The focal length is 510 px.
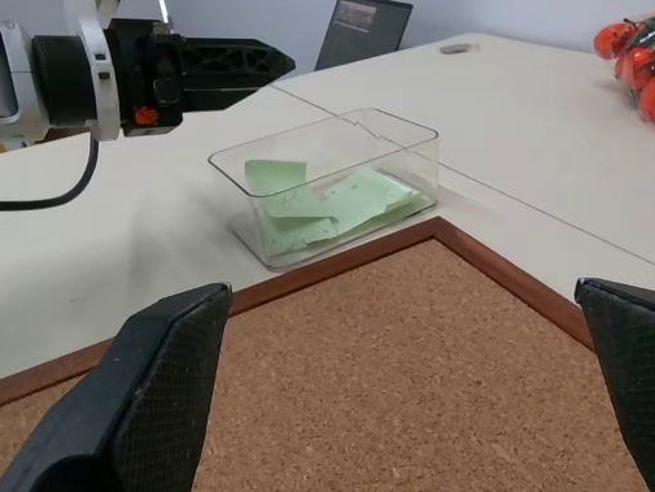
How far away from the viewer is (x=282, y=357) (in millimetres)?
248

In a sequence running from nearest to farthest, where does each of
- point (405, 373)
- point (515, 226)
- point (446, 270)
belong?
point (405, 373)
point (446, 270)
point (515, 226)

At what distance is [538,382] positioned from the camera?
214mm

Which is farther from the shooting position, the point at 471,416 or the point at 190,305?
the point at 471,416

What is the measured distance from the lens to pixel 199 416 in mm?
81

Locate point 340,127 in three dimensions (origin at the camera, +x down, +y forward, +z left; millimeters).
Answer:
(-100, 435, -11)

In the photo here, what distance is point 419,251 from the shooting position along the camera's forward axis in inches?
12.30

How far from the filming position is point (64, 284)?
361 mm

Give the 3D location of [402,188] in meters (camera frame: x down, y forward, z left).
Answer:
(-0.041, 0.367, -0.054)

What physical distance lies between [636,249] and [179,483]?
308mm

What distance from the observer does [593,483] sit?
17.2cm

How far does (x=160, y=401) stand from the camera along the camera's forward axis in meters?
0.07

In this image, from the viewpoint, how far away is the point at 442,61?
29.33 inches

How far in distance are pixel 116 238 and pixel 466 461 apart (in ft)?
1.06

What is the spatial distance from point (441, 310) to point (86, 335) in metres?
0.21

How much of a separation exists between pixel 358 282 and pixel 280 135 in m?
0.17

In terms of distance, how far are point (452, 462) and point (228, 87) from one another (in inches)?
9.71

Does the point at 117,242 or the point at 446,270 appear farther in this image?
the point at 117,242

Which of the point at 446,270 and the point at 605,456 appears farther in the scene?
the point at 446,270

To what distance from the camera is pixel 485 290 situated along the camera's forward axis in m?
0.27

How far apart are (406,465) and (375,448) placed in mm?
14

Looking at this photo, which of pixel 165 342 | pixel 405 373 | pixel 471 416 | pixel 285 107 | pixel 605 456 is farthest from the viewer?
pixel 285 107

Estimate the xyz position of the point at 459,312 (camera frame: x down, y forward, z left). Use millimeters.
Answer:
(34, 259, -68)
